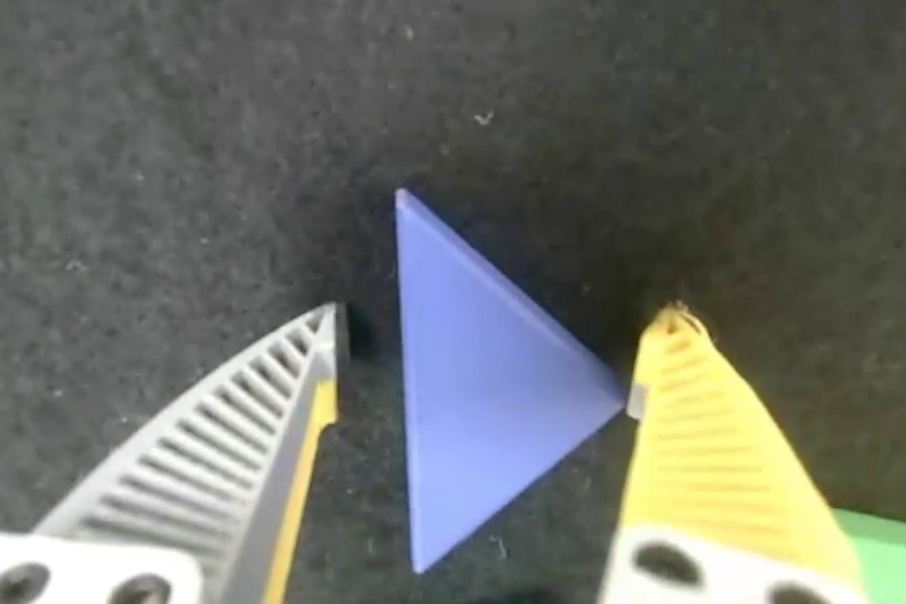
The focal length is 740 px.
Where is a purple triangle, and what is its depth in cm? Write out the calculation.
Location: (483, 387)
Opposite edges: (404, 381), (610, 371)
Size in the image = sqrt((610 - 404)^2 + (381 - 371)^2) = 206 px
Physical size ≈ 3.3 cm
Distance = focal length * physical size / size in the image = 740 * 3.3 / 206 = 11.9 cm
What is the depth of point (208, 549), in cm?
7.7
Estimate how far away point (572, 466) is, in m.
0.128
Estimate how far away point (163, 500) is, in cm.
8.3
